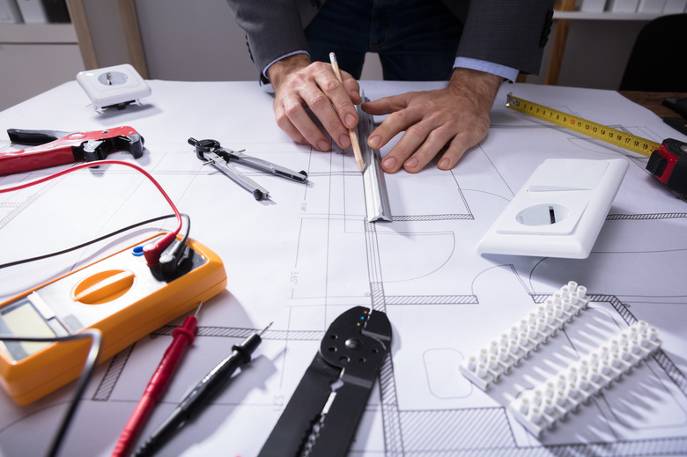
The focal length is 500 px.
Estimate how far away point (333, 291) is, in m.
0.37
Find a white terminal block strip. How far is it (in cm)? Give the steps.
Position in the image: (584, 379)
Endpoints: (519, 421), (656, 331)
Apparent size = √((656 - 519)² + (421 - 331)²) = 164 px
Physical size ≈ 9.9 cm
Distance = focal length × physical size / apparent size = 500 × 9.9 / 164 = 30.2 cm
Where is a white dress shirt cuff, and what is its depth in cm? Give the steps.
Position in the image: (487, 67)
Endpoints: (455, 60), (517, 75)
Apparent size = √((517 - 455)² + (75 - 60)²) = 64 px
Physical size ≈ 8.2 cm
Distance = focal length × physical size / apparent size = 500 × 8.2 / 64 = 64.1 cm
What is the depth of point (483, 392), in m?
0.31
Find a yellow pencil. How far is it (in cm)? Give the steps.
Position in the image: (350, 130)
Endpoints: (331, 52), (361, 171)
Apparent size = √((361 - 331)² + (171 - 52)²) = 123 px
Physical size ≈ 13.0 cm
Distance = focal length × physical size / apparent size = 500 × 13.0 / 123 = 52.8 cm
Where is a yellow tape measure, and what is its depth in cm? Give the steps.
Position in the image: (585, 127)
Endpoints: (507, 100), (657, 150)
Apparent size = √((657 - 507)² + (150 - 100)²) = 158 px
Physical size ≈ 18.6 cm
Distance = focal length × physical size / apparent size = 500 × 18.6 / 158 = 58.9 cm
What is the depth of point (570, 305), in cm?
34.6
